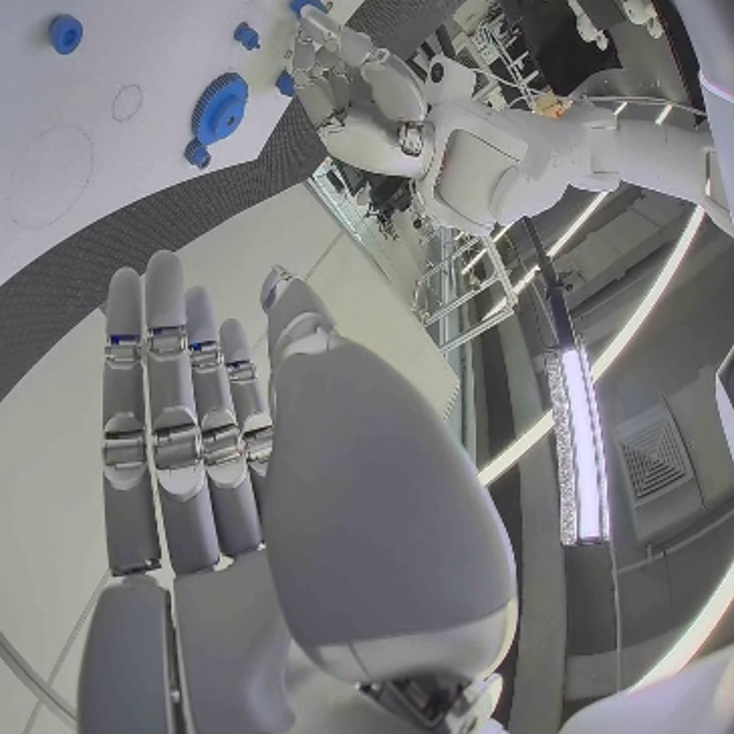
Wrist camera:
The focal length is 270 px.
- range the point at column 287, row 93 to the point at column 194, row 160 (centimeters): 12.1
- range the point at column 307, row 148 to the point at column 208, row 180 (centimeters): 28.9
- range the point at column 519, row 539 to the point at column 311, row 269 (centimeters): 240.3
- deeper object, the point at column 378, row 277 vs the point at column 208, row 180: point at column 378, row 277
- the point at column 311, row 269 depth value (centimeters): 125.5
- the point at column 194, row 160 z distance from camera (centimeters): 19.8
